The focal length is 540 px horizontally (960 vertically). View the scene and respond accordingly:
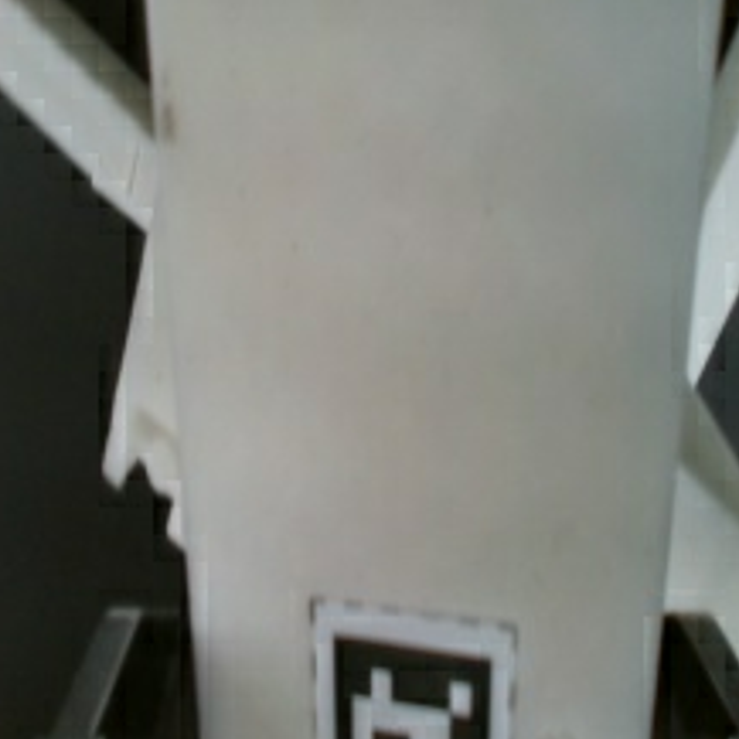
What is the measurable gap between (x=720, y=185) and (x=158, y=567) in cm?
25.7

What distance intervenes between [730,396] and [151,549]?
263 mm

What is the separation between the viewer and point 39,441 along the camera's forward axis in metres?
0.264

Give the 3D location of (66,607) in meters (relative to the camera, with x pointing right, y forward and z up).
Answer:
(-0.157, 0.282, -0.069)

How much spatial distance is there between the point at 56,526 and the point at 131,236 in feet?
0.325

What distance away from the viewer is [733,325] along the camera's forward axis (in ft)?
0.693

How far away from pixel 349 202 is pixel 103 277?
8.48 inches

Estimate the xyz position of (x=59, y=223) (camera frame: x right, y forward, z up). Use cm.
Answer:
(-13.7, 24.1, 3.6)

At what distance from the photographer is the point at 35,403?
0.260m

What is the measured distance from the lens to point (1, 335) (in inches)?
10.04

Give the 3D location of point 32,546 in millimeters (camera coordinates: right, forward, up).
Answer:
(-172, 277, -51)

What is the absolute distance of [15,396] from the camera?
0.855 ft

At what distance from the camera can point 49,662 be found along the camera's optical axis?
0.956 feet

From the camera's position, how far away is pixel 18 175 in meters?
0.238

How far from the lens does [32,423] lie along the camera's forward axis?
0.263 m

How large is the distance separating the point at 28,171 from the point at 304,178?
228 millimetres

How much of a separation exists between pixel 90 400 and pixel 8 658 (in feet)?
0.364

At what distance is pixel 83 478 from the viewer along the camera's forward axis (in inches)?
10.41
